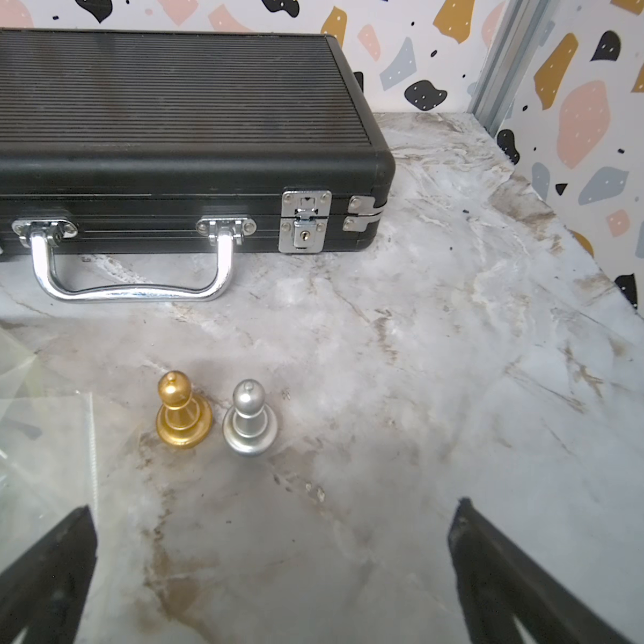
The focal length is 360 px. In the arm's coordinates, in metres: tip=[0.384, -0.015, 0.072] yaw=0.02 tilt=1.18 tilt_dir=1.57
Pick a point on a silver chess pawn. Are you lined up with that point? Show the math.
Silver chess pawn: at (249, 421)
Where the gripper would land if lowered vertically: (271, 565)
Gap right in the image ≈ -0.010 m
Gap up in the image ≈ 0.045 m
Image right, in the arm's axes = (cos(yaw), sin(yaw)) = (cos(0.02), sin(0.02)) = (1.000, 0.020)
Image up, in the arm's axes = (-sin(yaw), cos(yaw)) = (-0.020, 1.000)
Move = gap right × image right + gap up × image up = -0.010 × (1.000, 0.020) + 0.045 × (-0.020, 1.000) = (-0.011, 0.045) m
Goal = tip + move = (0.384, -0.015) + (-0.011, 0.045) = (0.373, 0.030) m
Distance to move = √((-0.011)² + 0.045²) = 0.046 m
Lined up (within 0.02 m)? 0.046 ≥ 0.02, so no
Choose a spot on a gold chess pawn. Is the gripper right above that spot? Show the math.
Gold chess pawn: at (184, 412)
Where the gripper would land if lowered vertically: (271, 565)
Gap right in the image ≈ -0.037 m
Gap up in the image ≈ 0.048 m
Image right, in the arm's axes = (cos(yaw), sin(yaw)) = (cos(0.02), sin(0.02)) = (1.000, 0.020)
Image up, in the arm's axes = (-sin(yaw), cos(yaw)) = (-0.020, 1.000)
Move = gap right × image right + gap up × image up = -0.037 × (1.000, 0.020) + 0.048 × (-0.020, 1.000) = (-0.038, 0.047) m
Goal = tip + move = (0.384, -0.015) + (-0.038, 0.047) = (0.346, 0.032) m
Distance to move = √((-0.038)² + 0.047²) = 0.060 m
Lined up (within 0.02 m)? 0.060 ≥ 0.02, so no
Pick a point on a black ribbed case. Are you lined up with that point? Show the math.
Black ribbed case: at (111, 112)
Where the gripper would land if lowered vertically: (271, 565)
Gap right in the image ≈ -0.097 m
Gap up in the image ≈ 0.199 m
Image right, in the arm's axes = (cos(yaw), sin(yaw)) = (cos(0.02), sin(0.02)) = (1.000, 0.020)
Image up, in the arm's axes = (-sin(yaw), cos(yaw)) = (-0.020, 1.000)
Move = gap right × image right + gap up × image up = -0.097 × (1.000, 0.020) + 0.199 × (-0.020, 1.000) = (-0.101, 0.197) m
Goal = tip + move = (0.384, -0.015) + (-0.101, 0.197) = (0.283, 0.182) m
Distance to move = √((-0.101)² + 0.197²) = 0.221 m
Lined up (within 0.02 m)? 0.221 ≥ 0.02, so no
